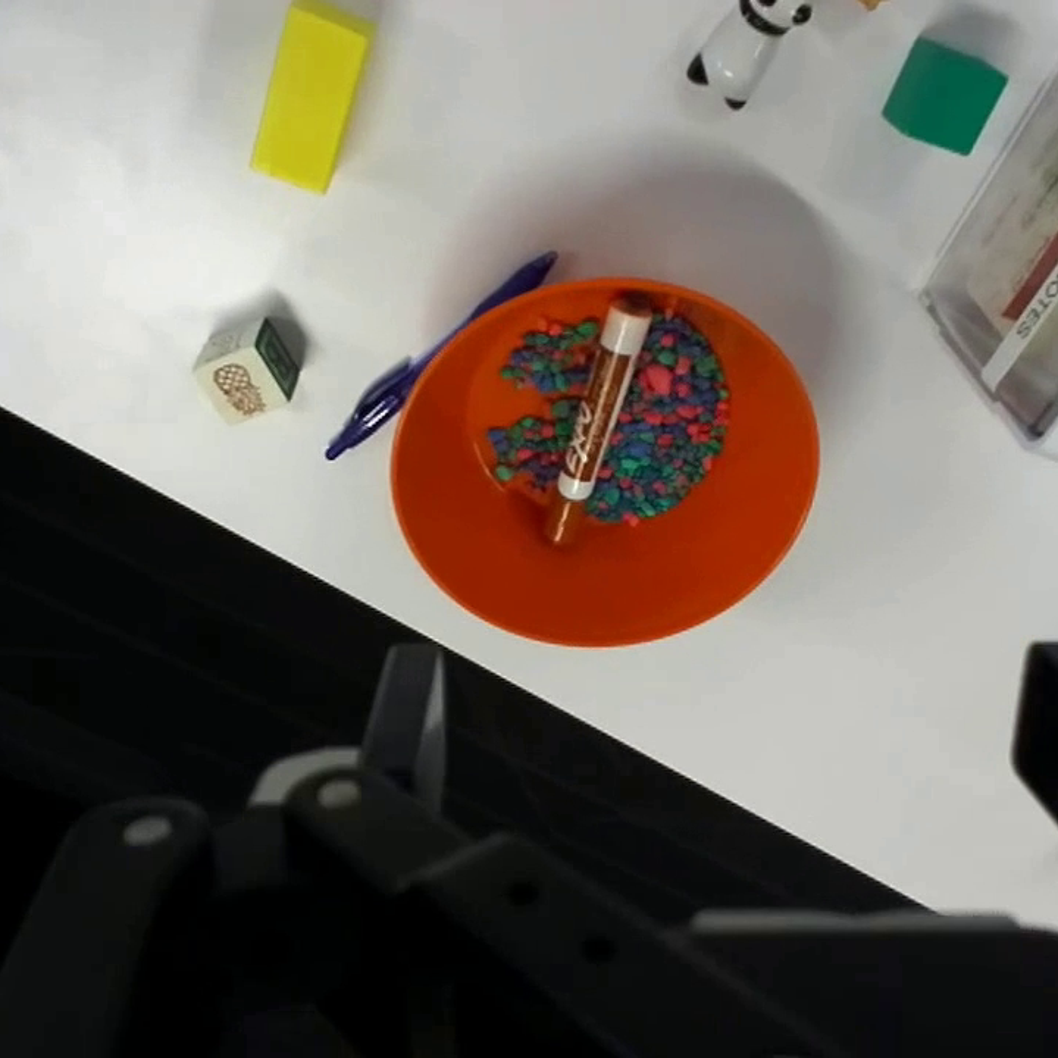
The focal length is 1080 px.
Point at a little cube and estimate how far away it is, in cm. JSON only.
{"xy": [250, 371], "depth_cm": 44.9}
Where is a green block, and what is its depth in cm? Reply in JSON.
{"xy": [947, 94], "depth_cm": 39.2}
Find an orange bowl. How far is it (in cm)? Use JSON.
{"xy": [600, 597], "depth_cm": 50.5}
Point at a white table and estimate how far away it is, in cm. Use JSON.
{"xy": [936, 632], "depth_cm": 57.6}
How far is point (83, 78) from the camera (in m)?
0.408
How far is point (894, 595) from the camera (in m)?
0.562
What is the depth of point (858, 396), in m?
0.493
